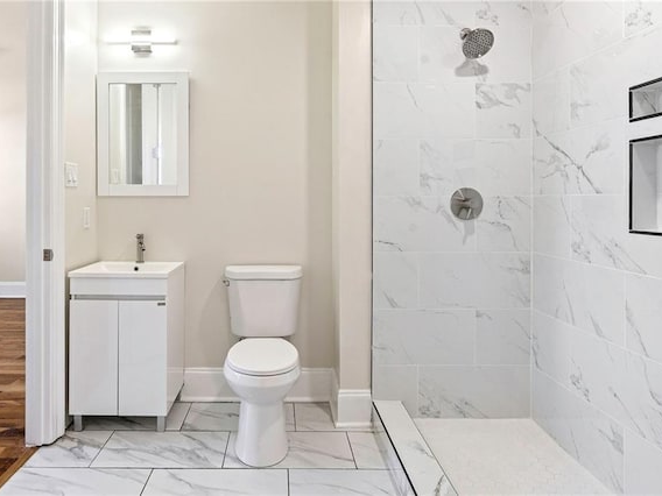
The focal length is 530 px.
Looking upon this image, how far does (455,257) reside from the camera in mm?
2444

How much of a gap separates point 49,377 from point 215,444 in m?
0.81

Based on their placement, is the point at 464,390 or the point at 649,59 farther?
the point at 464,390

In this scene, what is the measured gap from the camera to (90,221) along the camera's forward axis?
2.87 metres

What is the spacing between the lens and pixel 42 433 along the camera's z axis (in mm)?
2403

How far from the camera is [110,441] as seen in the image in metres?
2.47

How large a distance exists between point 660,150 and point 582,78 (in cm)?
54

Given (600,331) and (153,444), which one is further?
(153,444)

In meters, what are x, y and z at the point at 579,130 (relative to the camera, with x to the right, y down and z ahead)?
(0.97, -0.46, 2.08)

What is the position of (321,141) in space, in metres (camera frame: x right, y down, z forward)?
(-0.06, -0.61, 3.04)

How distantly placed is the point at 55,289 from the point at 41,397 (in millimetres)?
489

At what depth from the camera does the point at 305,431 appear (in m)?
2.63

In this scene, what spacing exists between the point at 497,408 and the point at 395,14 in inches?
74.3

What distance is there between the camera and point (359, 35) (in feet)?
8.50

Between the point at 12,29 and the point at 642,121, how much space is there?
5253 millimetres

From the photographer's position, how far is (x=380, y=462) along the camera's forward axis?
2.31 metres

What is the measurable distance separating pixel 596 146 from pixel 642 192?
31 centimetres

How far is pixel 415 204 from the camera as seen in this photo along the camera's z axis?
2452mm

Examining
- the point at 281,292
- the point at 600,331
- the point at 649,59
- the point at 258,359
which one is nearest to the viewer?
the point at 649,59

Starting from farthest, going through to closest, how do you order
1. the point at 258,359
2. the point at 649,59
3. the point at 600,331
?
the point at 258,359, the point at 600,331, the point at 649,59

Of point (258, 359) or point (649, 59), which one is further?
point (258, 359)

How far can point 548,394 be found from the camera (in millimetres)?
2338

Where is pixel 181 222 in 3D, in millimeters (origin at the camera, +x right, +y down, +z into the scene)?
(-846, -142, 3021)
